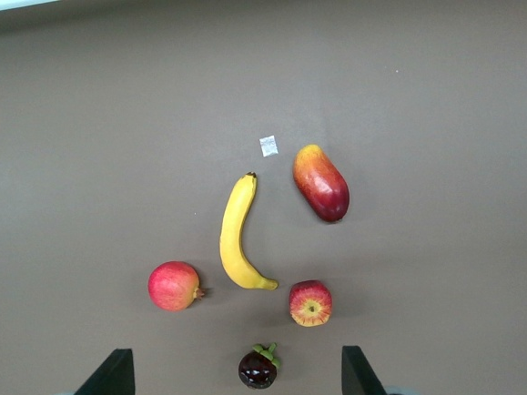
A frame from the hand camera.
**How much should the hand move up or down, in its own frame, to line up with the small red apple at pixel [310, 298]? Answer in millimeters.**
80 mm down.

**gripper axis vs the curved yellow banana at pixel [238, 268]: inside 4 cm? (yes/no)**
No.

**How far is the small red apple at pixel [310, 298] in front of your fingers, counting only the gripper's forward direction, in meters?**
0.349 m.

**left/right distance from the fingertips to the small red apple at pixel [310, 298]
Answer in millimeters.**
81 mm right.

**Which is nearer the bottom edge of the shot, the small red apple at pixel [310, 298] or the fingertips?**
The fingertips.

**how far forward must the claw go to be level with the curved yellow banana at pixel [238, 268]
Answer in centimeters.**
38.4 cm.

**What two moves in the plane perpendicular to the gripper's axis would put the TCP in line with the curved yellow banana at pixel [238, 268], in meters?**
0.028 m left, then 0.043 m down.

